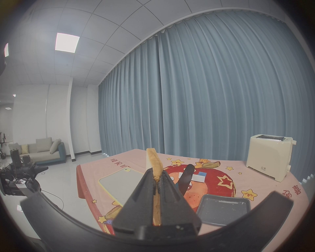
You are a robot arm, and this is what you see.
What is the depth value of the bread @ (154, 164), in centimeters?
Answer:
Estimated at 9.5 centimeters.
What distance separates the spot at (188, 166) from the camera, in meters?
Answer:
The depth is 0.319 meters.
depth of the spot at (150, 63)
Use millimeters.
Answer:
Roughly 1355 millimeters.
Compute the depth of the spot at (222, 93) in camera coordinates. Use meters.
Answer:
Depth: 0.766 meters.
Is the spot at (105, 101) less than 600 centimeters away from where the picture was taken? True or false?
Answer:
True.
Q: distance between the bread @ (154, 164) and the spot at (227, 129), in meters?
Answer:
That's roughly 1.015 meters.
